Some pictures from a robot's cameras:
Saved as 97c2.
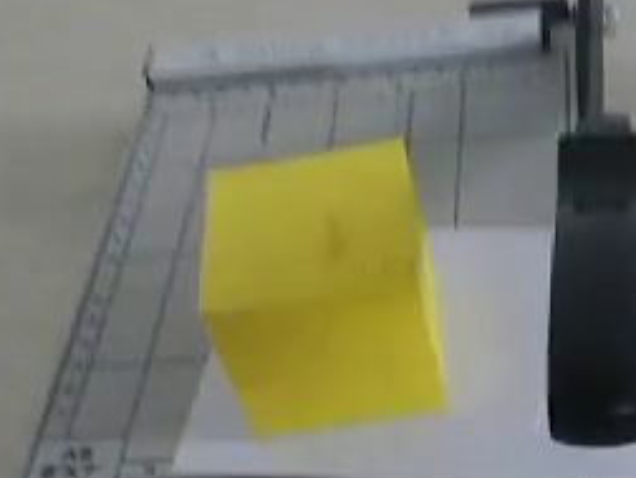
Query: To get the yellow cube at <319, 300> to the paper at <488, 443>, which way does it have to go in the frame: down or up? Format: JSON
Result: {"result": "down"}
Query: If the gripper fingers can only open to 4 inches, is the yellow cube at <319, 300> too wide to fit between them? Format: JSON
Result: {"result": false}
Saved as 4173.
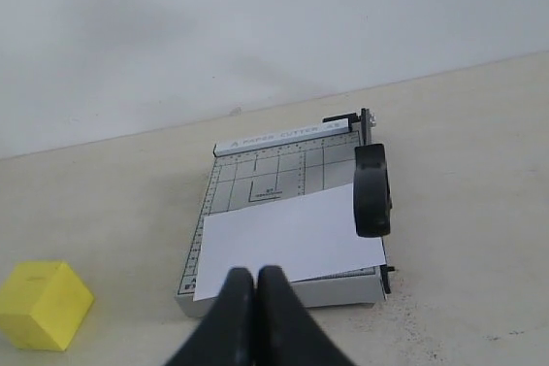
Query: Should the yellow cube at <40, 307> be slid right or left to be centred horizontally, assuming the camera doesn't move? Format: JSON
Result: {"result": "right"}
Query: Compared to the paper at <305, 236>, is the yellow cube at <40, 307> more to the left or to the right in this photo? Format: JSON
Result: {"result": "left"}
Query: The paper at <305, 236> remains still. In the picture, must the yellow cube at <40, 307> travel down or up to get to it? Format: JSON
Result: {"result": "up"}
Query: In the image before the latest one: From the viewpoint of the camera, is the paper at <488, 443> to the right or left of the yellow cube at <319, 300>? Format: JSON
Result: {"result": "right"}
